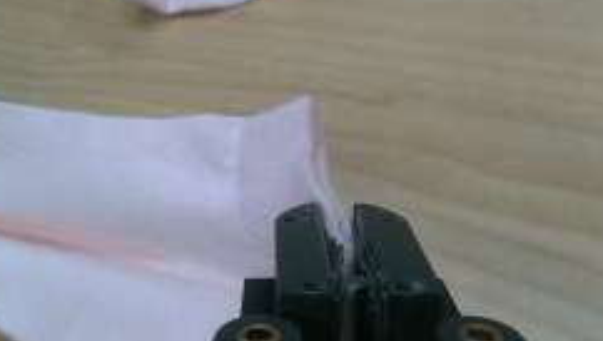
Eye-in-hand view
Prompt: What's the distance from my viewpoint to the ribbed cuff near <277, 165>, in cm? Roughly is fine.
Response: 11 cm

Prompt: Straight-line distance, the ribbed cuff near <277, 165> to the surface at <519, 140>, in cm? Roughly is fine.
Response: 8 cm

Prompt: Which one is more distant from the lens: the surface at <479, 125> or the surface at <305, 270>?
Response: the surface at <479, 125>

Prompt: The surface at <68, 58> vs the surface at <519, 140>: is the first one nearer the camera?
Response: nope

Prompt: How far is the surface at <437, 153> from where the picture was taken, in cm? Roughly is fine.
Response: 16 cm

